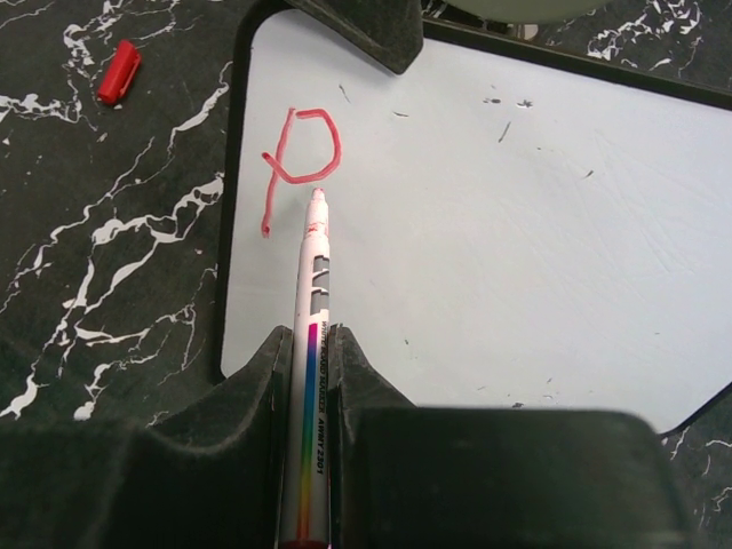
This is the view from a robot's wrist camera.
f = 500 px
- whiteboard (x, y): column 538, row 217
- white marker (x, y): column 312, row 286
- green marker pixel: not in this picture
